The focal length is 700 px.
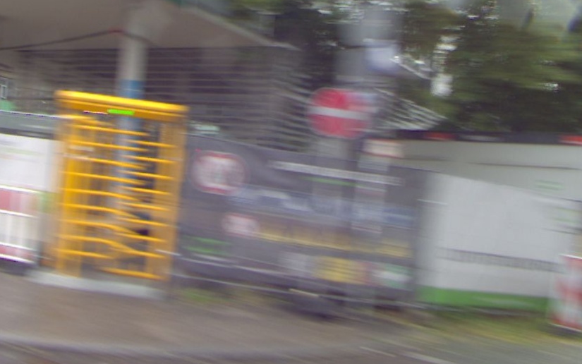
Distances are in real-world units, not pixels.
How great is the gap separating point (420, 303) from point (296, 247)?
2.13 m

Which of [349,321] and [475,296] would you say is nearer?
[349,321]

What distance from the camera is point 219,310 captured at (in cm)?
844

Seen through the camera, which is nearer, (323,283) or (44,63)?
(323,283)

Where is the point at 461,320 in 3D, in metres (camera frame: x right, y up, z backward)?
(2.36, -1.86, -9.99)

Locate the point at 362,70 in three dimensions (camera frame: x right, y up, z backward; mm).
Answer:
(915, 1396, -9281)

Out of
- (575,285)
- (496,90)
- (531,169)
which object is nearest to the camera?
(575,285)

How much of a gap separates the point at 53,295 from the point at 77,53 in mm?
12790

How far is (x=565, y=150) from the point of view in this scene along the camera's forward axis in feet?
42.3

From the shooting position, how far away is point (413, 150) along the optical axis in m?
14.2

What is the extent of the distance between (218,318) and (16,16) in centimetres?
1046

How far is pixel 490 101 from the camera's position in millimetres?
18253

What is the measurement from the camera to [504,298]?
10.7 meters

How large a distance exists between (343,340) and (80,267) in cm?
367

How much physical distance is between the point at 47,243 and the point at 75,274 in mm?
764

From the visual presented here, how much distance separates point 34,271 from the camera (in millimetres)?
8588

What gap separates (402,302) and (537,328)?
2164 millimetres

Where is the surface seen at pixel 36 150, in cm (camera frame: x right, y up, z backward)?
(-337, 40, -893)

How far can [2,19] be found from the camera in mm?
15883

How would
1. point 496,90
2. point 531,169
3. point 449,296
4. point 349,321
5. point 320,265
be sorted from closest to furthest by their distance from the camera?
1. point 349,321
2. point 320,265
3. point 449,296
4. point 531,169
5. point 496,90

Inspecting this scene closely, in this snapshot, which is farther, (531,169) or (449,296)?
(531,169)

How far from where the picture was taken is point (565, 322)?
35.6 ft

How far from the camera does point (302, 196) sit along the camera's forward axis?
30.5 feet
